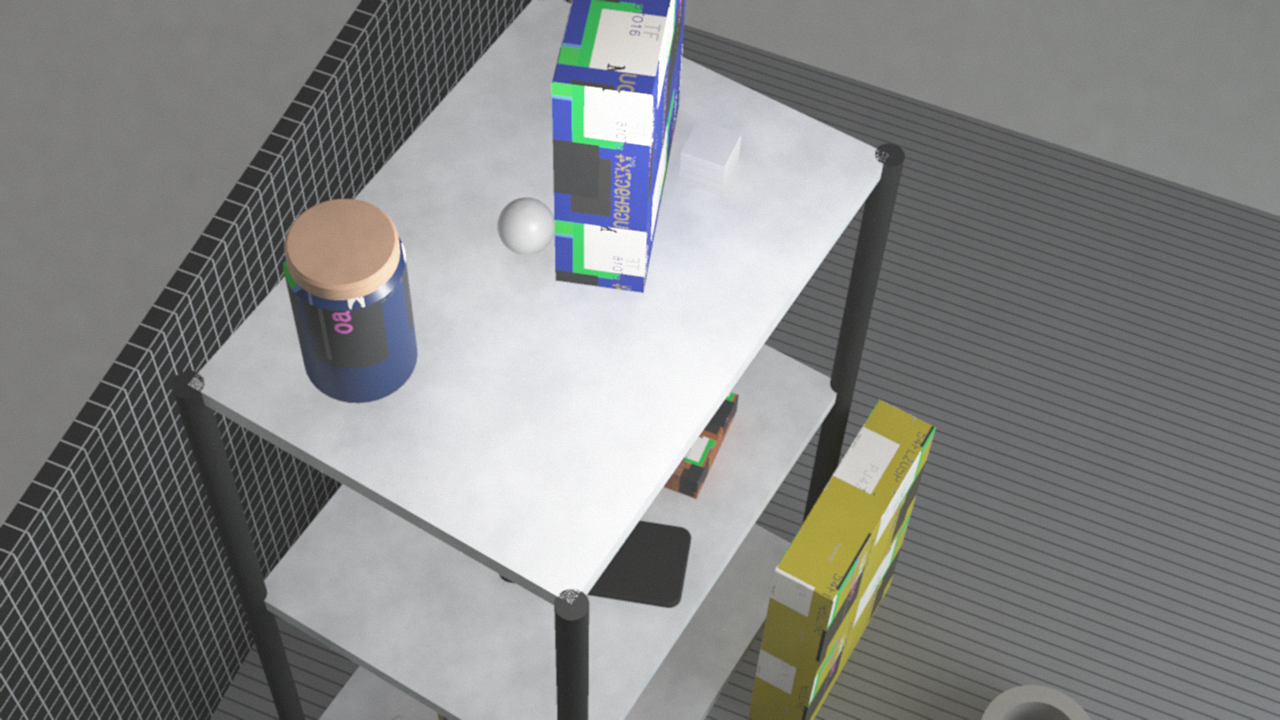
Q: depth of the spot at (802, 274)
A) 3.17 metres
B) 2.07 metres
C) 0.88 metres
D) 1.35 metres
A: D)
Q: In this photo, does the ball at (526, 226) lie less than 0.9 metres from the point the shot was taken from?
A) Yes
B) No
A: B)
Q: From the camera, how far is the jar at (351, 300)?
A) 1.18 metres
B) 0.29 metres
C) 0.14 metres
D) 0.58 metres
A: A)
